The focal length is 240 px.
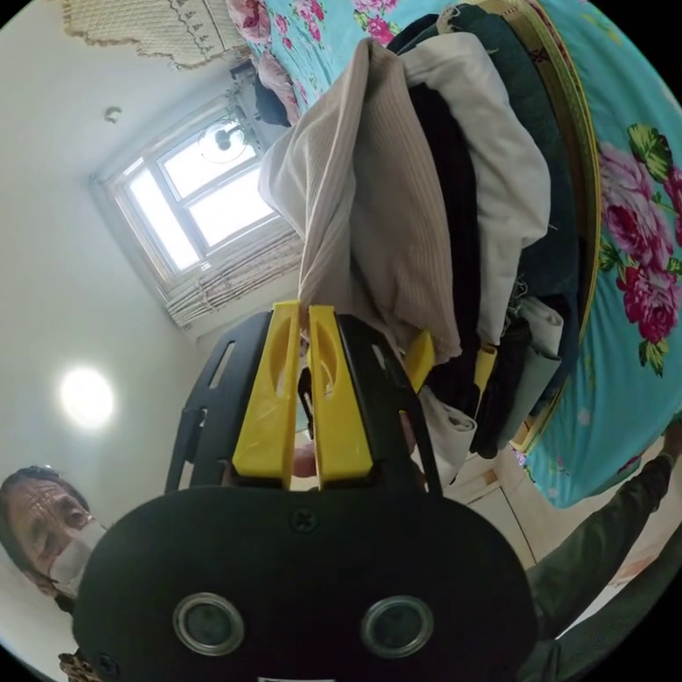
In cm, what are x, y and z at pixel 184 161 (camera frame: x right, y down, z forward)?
(-192.1, -230.5, 219.1)

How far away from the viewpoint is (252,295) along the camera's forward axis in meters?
3.258

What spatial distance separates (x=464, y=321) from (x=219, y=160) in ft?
11.265

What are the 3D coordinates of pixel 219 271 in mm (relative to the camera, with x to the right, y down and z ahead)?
(-1578, -915, 2870)

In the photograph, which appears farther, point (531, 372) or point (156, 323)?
point (156, 323)

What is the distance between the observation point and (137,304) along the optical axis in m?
2.417

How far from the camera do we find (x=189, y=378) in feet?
9.957

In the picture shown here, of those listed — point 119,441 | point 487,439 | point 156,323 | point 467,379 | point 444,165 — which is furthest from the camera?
point 156,323

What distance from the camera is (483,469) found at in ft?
10.599

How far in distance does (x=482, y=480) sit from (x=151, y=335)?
5243 mm

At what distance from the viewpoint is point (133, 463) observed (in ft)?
5.699

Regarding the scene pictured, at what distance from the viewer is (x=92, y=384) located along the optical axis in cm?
155.3

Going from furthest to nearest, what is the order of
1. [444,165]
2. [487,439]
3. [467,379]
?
[487,439]
[467,379]
[444,165]

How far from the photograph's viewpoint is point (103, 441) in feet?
4.893

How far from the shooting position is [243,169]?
2525 mm

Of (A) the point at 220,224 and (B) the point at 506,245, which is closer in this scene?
(B) the point at 506,245

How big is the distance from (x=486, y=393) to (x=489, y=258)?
0.257 metres

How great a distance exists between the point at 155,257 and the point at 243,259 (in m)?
1.338

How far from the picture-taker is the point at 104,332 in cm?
183.8

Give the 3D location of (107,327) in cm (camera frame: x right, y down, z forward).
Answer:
(-252.4, -14.5, 190.2)

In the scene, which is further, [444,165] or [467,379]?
[467,379]

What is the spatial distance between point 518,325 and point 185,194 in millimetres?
3682

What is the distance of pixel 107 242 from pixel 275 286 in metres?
2.388
